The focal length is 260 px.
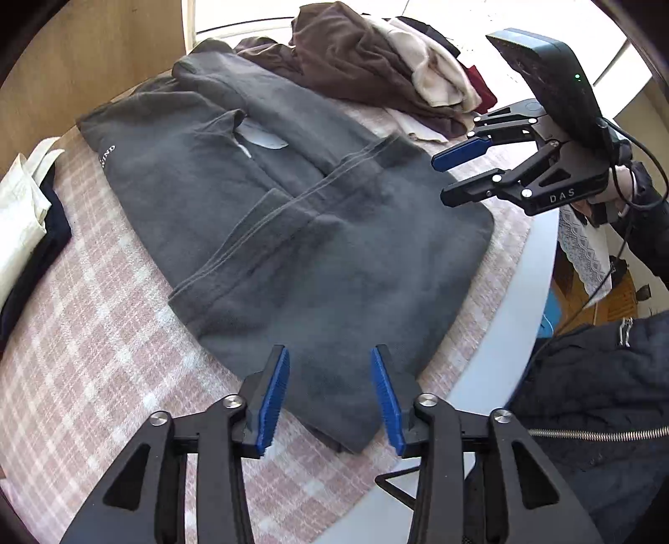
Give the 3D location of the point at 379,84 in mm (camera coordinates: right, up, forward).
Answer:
(56, 231, 229)

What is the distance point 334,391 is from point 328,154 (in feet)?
0.574

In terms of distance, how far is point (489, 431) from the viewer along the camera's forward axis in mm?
61

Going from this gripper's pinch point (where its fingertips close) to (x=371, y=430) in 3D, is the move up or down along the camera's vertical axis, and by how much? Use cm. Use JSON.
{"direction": "down", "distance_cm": 5.4}

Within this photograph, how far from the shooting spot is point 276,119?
0.622ft

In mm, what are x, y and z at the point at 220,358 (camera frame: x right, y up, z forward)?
(-64, -43, 133)

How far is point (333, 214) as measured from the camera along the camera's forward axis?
6.91 inches

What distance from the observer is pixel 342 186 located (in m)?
0.182

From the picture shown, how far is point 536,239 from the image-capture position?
0.837ft

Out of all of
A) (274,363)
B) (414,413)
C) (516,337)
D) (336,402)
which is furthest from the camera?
(516,337)

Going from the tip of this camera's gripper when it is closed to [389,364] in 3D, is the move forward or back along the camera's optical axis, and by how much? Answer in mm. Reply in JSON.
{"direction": "back", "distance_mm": 30}

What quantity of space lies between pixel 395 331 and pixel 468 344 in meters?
0.076

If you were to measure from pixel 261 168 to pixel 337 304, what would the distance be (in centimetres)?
12.2

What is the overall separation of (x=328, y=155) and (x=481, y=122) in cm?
13.0

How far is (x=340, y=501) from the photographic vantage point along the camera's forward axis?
12.3 cm

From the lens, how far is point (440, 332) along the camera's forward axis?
16.6 cm

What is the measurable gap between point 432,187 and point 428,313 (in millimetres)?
117

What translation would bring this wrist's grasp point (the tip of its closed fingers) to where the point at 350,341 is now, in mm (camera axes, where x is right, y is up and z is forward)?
(11, 0, 19)

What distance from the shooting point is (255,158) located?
7.30 inches

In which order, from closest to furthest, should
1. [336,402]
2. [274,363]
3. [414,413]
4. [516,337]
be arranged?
[414,413] < [274,363] < [336,402] < [516,337]

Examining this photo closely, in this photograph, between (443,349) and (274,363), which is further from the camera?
(443,349)

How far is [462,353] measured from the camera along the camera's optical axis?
177mm

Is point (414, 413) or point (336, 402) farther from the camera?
point (336, 402)

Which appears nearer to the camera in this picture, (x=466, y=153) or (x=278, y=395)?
(x=278, y=395)

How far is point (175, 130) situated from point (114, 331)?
0.180 meters

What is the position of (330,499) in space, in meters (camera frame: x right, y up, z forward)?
(-0.001, -0.141, 0.122)

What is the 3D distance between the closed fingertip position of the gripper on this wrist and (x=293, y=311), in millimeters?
35
